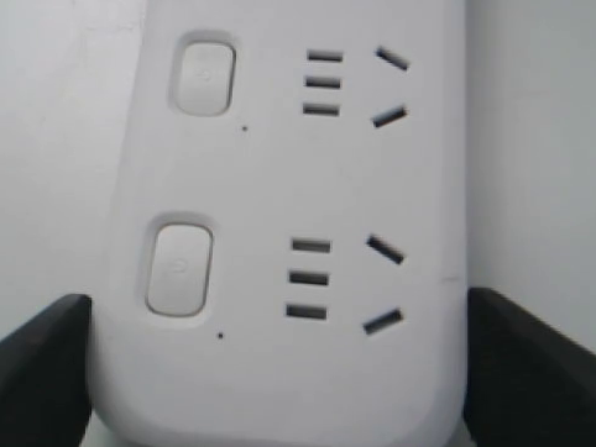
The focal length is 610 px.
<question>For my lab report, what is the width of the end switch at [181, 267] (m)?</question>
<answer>0.010 m.</answer>
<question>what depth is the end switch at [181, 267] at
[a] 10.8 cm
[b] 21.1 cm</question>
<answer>a</answer>
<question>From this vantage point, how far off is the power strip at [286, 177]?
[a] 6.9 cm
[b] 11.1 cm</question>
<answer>b</answer>
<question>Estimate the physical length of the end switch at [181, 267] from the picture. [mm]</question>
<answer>16 mm.</answer>
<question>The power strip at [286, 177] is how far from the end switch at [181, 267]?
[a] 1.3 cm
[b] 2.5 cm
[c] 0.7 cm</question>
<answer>b</answer>
